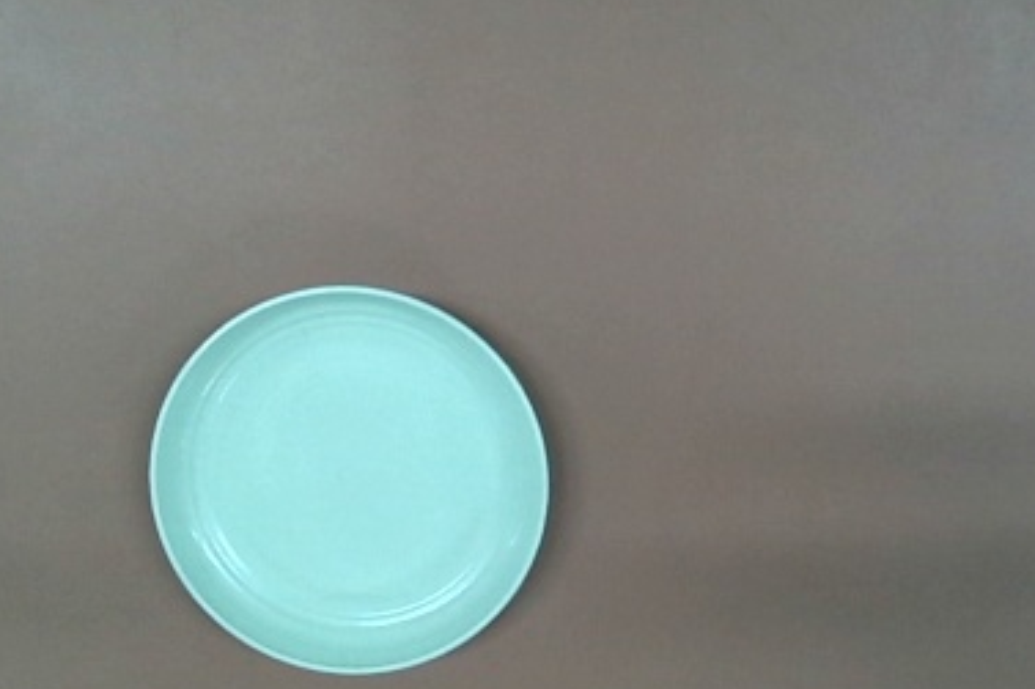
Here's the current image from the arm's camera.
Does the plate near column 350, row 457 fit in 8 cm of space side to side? No.
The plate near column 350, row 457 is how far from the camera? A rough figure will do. Approximately 55 cm.
